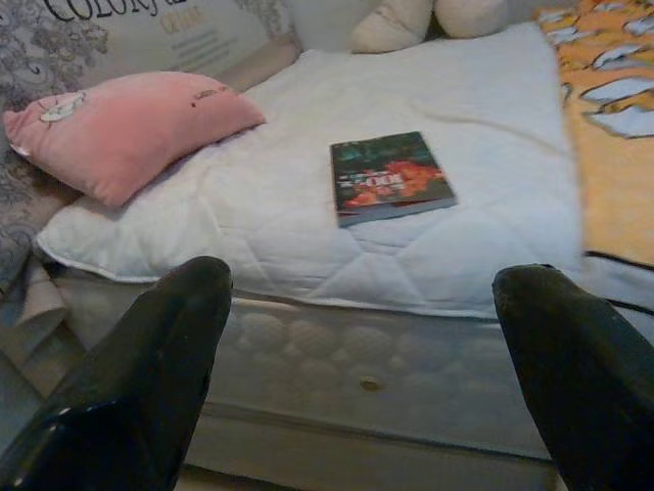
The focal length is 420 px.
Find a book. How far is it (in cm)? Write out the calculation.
Position in the image: (388, 177)
Opposite edges: (333, 187), (439, 167)
Span in pixels = sqrt((439 - 333)**2 + (187 - 167)**2) = 108 px
Real span ~ 14.2 cm
Distance = focal length * real span / span in pixels = 420 * 14.2 / 108 = 55.2 cm
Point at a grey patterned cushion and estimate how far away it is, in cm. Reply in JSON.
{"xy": [61, 42], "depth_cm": 75.4}
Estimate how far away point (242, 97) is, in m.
0.82
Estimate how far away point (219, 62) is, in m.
1.14
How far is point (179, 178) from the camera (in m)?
0.67
